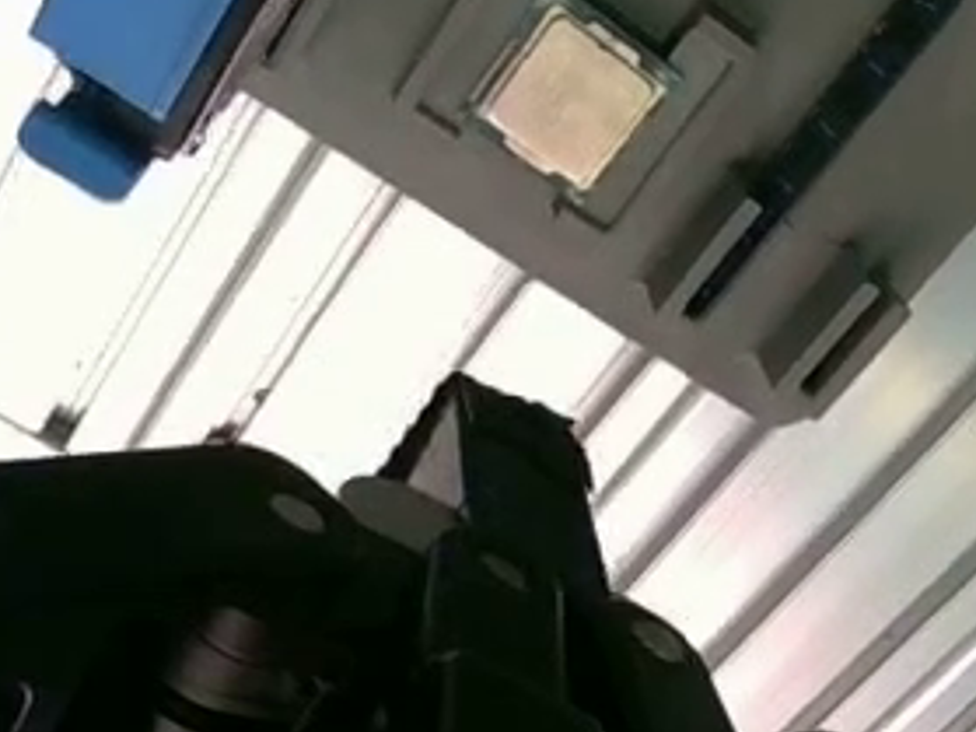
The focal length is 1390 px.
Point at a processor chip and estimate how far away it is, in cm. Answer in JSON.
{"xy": [571, 89], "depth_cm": 31.7}
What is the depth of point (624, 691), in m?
0.124
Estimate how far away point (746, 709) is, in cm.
43.3
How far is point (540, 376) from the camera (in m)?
0.378
